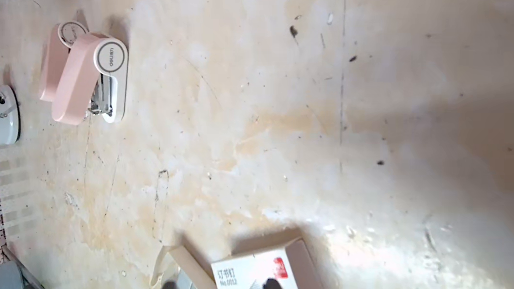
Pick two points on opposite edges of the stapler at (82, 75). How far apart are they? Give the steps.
Real span ≈ 6.5 cm
Endpoints: (80, 122), (86, 28)
Apparent span = √((86 - 80)² + (122 - 28)²) = 94 px
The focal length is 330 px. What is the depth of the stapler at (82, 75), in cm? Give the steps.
Depth = focal length · real span / apparent span = 330 · 6.5 / 94 = 22.8 cm
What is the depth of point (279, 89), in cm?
15.2
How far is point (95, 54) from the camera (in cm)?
22.7
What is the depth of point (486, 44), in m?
0.097
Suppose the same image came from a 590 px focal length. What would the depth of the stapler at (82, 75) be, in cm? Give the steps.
Depth = focal length · real span / apparent span = 590 · 6.5 / 94 = 40.8 cm
